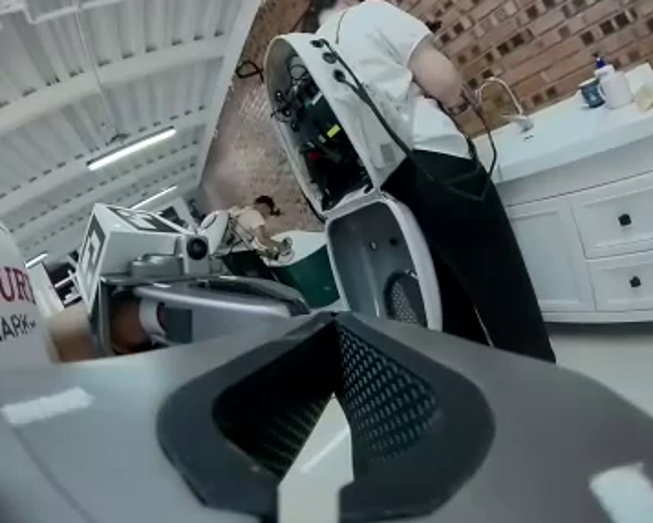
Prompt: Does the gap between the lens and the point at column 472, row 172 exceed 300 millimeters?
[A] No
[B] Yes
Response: B

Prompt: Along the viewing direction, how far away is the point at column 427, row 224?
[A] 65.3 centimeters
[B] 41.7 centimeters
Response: A

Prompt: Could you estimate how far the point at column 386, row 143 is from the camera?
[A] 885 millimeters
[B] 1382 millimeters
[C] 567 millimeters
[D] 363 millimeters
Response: C

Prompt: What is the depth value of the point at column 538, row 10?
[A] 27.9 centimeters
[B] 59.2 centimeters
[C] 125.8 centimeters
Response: B

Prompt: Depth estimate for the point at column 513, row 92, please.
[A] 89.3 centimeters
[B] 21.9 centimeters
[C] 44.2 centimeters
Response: A

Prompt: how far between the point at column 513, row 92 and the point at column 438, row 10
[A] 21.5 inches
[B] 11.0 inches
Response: A

